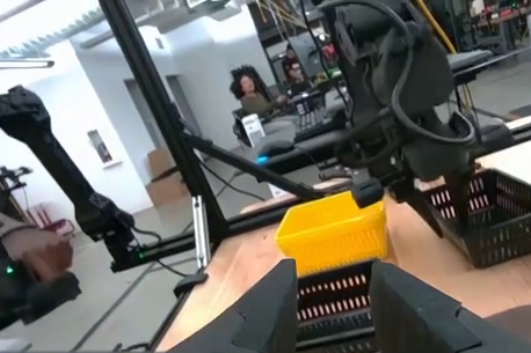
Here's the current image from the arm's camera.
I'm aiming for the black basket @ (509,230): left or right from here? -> It's right for the black basket @ (509,230).
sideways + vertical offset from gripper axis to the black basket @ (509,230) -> It's 20.5 cm to the right and 10.2 cm down in the gripper's frame.
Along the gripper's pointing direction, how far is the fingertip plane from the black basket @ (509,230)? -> Roughly 26.0 cm ahead of the tips.
